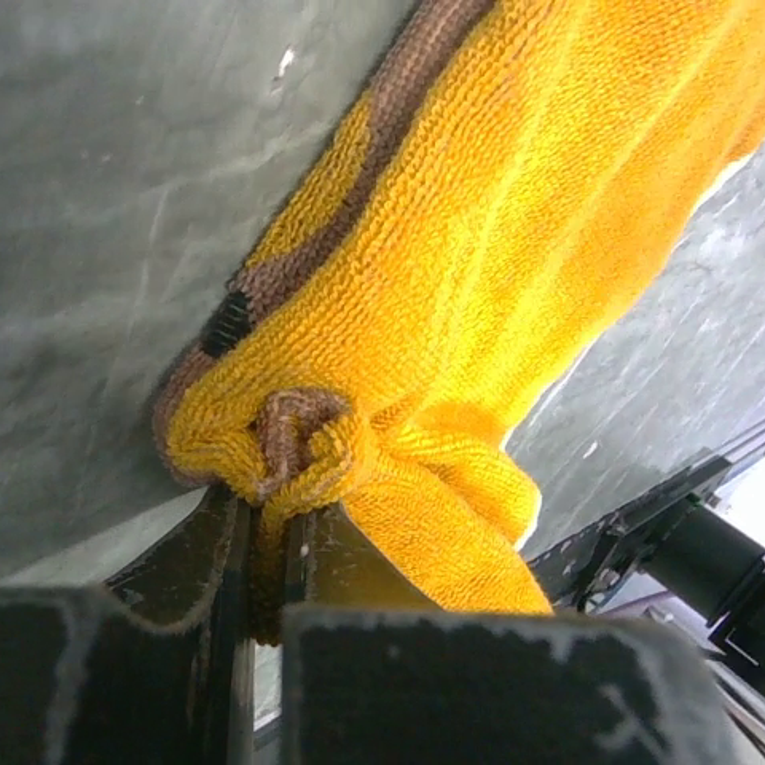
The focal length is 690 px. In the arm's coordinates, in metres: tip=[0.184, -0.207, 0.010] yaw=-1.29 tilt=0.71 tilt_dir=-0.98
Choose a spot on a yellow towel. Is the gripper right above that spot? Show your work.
Yellow towel: at (550, 120)
Going straight down, the gripper lands at: (259, 444)
Error right in the image ≈ 0.055 m
Error up in the image ≈ 0.066 m
Image right, in the arm's axes = (cos(yaw), sin(yaw)) = (cos(-1.29), sin(-1.29)) = (0.277, -0.961)
Image up, in the arm's axes = (-sin(yaw), cos(yaw)) = (0.961, 0.277)
Move = error right × image right + error up × image up = 0.055 × (0.277, -0.961) + 0.066 × (0.961, 0.277) = (0.079, -0.035) m
New position = tip + move = (0.184, -0.207) + (0.079, -0.035) = (0.263, -0.242) m
Length of the move = √(0.079² + (-0.035)²) = 0.086 m
Lined up (within 0.02 m)? 0.086 ≥ 0.02, so no
